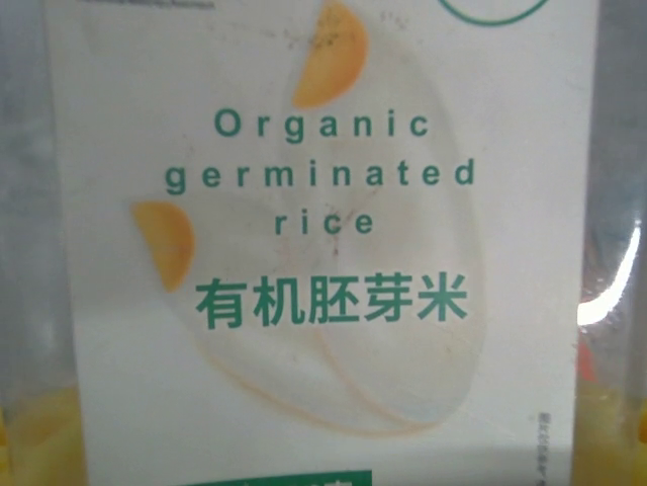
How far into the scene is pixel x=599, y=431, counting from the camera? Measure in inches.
2.7 inches
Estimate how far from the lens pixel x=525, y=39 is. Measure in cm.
6.2 centimetres
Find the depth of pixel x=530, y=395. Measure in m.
0.064 metres
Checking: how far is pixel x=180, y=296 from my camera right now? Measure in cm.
6.2 centimetres
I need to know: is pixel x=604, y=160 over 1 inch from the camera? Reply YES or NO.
YES
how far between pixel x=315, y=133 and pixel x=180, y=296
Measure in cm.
3.3 centimetres
